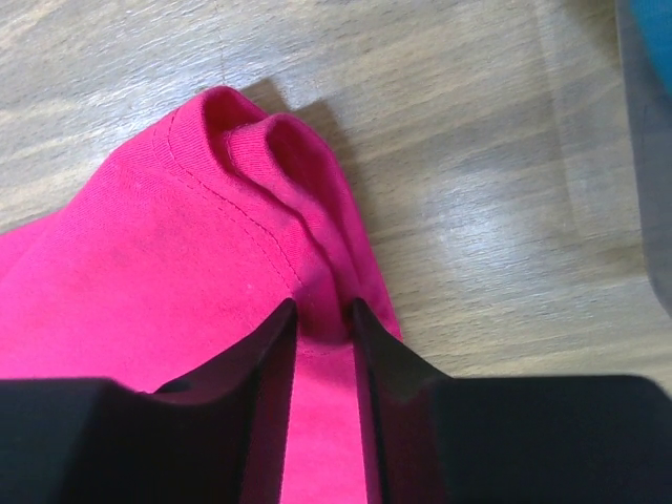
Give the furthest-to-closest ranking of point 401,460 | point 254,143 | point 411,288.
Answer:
point 411,288
point 254,143
point 401,460

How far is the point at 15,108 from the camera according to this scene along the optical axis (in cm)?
14.2

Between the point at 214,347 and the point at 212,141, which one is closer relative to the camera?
the point at 212,141

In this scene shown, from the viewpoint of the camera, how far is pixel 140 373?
0.595ft

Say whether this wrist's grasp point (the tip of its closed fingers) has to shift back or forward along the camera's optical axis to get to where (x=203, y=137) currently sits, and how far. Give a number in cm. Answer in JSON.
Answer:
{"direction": "back", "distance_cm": 2.5}

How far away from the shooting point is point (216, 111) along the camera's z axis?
12.5 centimetres

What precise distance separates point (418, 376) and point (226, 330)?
0.341ft

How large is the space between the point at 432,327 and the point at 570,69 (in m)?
0.095

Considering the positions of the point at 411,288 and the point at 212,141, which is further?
the point at 411,288

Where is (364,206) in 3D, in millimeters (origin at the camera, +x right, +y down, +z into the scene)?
(9, -17, 141)

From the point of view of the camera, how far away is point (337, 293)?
144 millimetres

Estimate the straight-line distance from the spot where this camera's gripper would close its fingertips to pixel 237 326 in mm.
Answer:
38

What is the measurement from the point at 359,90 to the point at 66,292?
5.51 inches

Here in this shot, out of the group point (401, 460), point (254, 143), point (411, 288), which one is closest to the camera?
point (401, 460)

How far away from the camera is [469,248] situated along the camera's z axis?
143 mm

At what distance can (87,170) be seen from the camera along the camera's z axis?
148 millimetres

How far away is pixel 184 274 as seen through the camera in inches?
6.14

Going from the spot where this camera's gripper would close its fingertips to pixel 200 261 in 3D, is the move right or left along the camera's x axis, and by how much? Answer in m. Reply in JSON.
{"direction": "left", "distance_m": 0.046}

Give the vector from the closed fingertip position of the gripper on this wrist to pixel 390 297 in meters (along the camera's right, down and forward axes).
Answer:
(0.024, -0.003, 0.005)

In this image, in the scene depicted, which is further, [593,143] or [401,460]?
[593,143]

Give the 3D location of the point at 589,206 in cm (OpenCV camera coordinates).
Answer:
(8.1, -1.6, 13.3)

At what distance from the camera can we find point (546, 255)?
141mm

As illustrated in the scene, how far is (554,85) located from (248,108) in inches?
3.62

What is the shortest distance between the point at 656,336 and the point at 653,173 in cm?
6.1

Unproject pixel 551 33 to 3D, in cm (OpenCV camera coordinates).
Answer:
(6.0, -6.2, 11.5)

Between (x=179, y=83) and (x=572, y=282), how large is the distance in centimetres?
14.8

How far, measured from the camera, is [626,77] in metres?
0.117
